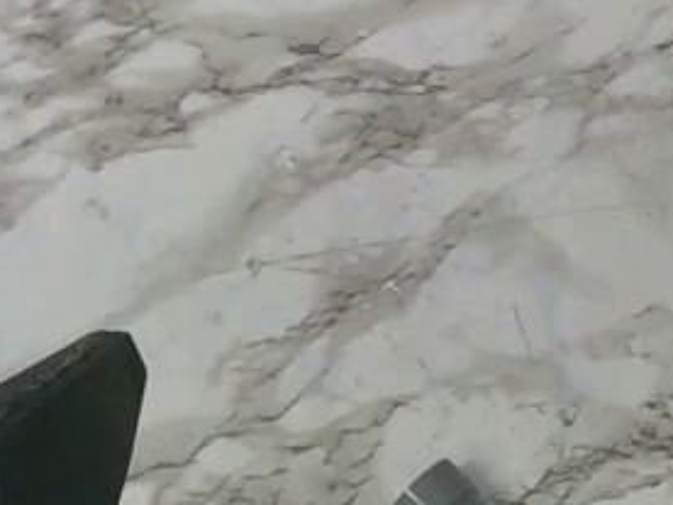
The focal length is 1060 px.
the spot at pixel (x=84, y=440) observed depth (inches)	5.3
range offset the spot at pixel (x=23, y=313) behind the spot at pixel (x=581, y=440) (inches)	3.8
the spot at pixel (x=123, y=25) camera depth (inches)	18.8
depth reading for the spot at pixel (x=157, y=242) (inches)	17.5
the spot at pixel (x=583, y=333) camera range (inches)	14.6
